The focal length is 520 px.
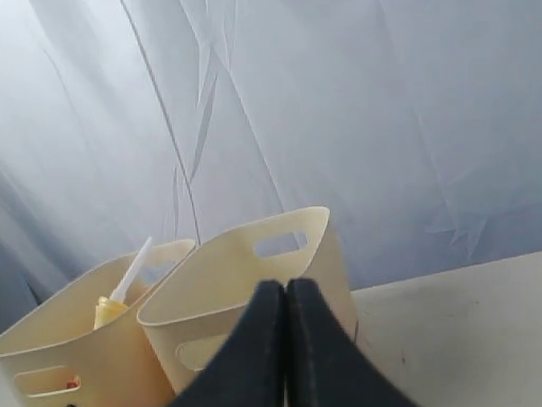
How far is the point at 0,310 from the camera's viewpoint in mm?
1173

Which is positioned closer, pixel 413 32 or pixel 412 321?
pixel 412 321

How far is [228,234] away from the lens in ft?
2.302

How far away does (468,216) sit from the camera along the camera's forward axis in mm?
779

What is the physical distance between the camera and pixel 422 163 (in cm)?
77.0

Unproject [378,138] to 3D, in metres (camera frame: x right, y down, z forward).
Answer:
(0.161, -0.097, 0.776)

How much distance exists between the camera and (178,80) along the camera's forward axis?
0.842m

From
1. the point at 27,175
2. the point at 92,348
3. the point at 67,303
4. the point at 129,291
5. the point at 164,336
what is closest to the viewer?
the point at 164,336

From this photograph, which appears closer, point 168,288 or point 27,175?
point 168,288

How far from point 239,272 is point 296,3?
15.30 inches

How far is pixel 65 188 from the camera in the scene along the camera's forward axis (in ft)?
3.271

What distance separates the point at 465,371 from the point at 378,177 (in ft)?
1.176

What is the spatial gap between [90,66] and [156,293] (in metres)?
0.495

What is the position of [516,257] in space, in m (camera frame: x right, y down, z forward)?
(0.311, 0.068, 0.664)

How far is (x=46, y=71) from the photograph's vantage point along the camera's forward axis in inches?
36.01

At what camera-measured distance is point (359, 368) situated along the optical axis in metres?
0.081

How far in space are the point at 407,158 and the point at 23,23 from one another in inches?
26.70

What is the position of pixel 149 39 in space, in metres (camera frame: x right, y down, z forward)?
(-0.195, -0.262, 0.834)

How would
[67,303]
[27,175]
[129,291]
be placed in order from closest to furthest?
[67,303] < [129,291] < [27,175]

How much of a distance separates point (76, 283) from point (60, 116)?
357 mm

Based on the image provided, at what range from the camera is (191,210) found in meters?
0.926

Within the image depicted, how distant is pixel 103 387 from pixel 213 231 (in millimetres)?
427

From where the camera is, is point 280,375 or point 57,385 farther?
point 57,385
